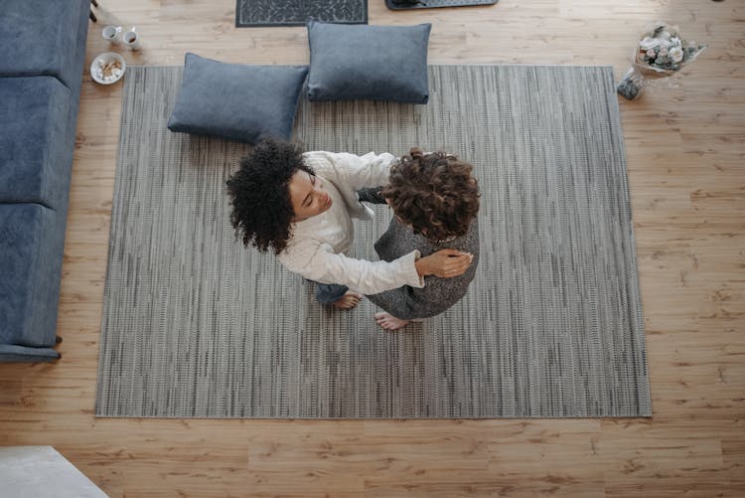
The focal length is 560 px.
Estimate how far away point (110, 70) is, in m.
2.707
